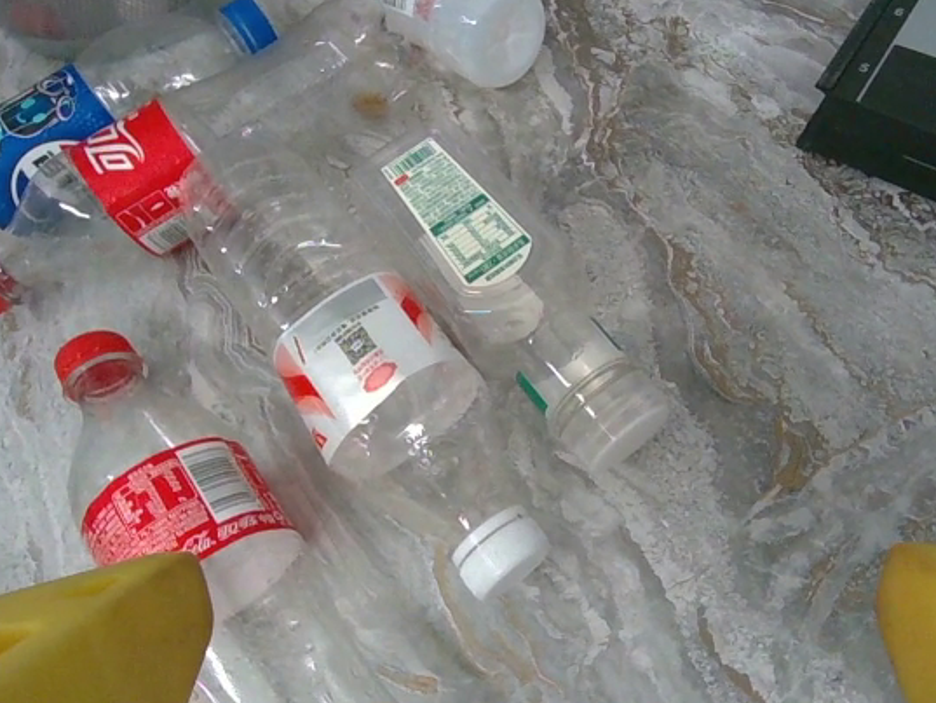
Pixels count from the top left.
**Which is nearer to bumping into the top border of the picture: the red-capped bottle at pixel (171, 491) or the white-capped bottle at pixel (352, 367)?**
The white-capped bottle

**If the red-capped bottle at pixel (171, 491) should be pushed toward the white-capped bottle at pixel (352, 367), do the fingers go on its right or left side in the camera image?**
Left

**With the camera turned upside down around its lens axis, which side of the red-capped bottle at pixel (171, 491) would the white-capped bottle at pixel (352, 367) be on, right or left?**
Left

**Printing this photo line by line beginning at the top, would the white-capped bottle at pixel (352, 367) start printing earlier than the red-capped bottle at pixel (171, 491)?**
Yes

